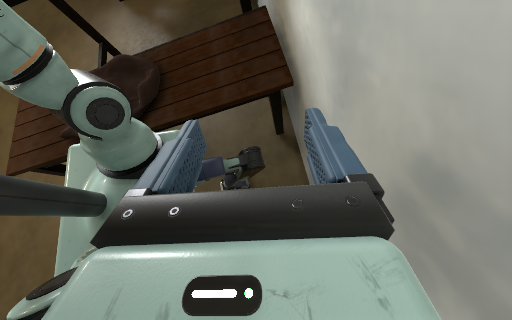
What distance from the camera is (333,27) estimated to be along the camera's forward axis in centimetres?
28.3

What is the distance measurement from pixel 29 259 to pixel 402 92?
6.448 feet

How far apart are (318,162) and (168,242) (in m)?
0.087

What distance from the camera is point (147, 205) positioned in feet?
0.226

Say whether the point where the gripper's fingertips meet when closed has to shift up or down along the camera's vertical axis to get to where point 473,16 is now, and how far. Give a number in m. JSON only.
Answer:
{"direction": "up", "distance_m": 0.059}

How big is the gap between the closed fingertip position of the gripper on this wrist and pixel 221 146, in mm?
990

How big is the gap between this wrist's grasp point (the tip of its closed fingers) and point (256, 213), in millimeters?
100

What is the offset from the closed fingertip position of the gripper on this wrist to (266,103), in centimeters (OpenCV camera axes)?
(6.8, -32.5, 98.8)

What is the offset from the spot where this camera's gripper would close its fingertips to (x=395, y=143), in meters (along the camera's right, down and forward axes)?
(0.159, 0.007, 0.054)

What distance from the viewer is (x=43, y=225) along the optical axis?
1.199m

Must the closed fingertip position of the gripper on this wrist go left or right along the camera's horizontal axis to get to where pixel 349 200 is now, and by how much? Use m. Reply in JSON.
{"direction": "right", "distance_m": 0.033}

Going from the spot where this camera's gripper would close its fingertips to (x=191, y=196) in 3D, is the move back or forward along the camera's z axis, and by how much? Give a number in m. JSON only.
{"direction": "back", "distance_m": 0.082}

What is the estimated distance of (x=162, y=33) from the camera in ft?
4.827

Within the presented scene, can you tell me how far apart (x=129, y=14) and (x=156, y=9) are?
26.7cm

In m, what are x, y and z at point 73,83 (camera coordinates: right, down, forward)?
(-0.292, -0.122, 0.294)

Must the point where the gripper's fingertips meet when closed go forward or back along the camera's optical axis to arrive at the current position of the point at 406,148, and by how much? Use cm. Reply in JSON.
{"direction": "forward", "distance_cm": 3.8}

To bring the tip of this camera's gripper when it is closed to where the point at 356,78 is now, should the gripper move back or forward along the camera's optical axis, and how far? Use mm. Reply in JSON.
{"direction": "forward", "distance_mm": 101}

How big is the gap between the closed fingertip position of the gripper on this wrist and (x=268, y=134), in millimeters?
943

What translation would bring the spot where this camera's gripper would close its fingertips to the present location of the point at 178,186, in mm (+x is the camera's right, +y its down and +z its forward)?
(-43, 41, -44)

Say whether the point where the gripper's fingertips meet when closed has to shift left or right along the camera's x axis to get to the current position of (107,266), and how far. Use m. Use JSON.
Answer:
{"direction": "left", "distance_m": 0.039}
